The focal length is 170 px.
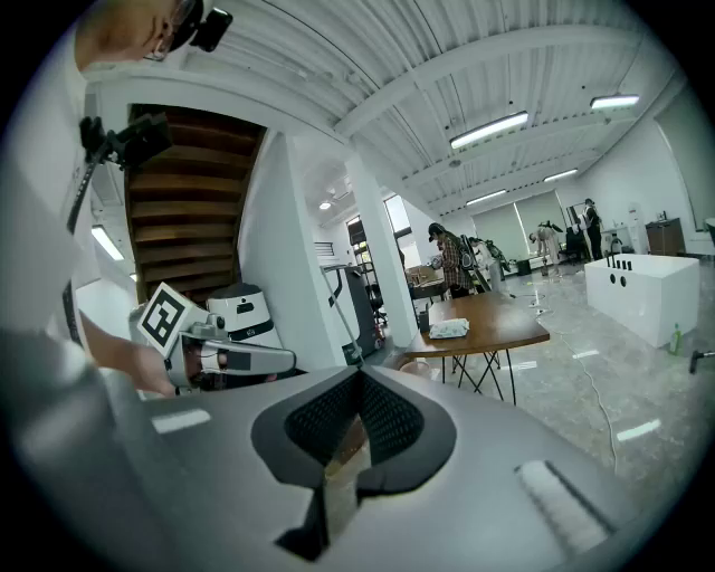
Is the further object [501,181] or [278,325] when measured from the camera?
[501,181]

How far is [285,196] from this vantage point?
1244 mm

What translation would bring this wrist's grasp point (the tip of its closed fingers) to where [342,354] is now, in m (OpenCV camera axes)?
(-0.119, 0.478, 1.098)

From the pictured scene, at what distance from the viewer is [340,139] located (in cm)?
148.5

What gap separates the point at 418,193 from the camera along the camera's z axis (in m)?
3.742

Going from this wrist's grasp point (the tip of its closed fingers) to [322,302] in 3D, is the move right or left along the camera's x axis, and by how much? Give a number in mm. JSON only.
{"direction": "left", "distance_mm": 256}

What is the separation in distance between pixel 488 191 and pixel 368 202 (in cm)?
405.1

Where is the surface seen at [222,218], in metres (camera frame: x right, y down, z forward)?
(-1.581, -0.762, 1.570)

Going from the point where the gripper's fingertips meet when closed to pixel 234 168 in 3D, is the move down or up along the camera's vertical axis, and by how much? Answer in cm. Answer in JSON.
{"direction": "up", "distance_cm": 121.1}

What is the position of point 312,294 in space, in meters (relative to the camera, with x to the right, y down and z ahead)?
(-0.339, 0.075, 1.188)

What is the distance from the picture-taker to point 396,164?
2492 millimetres

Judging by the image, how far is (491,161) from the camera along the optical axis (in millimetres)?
2508

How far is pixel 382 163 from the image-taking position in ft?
7.483

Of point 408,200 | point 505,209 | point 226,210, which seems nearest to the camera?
point 226,210

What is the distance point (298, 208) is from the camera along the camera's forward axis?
1178 millimetres

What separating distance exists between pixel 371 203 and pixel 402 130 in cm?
123.8

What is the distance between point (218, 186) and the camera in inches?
49.97

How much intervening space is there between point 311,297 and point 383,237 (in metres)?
0.976

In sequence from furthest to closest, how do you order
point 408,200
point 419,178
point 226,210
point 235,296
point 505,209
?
point 505,209 > point 408,200 > point 419,178 > point 226,210 > point 235,296

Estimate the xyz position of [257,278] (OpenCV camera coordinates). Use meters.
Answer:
(-1.221, -0.063, 1.844)

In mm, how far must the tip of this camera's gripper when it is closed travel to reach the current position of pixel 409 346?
758

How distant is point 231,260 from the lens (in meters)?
1.975

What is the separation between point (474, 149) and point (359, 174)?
2.199 m

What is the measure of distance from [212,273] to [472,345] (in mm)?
2728

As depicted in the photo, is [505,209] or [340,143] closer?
[340,143]

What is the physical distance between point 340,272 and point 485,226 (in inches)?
218.26

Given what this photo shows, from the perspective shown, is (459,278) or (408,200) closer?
(459,278)
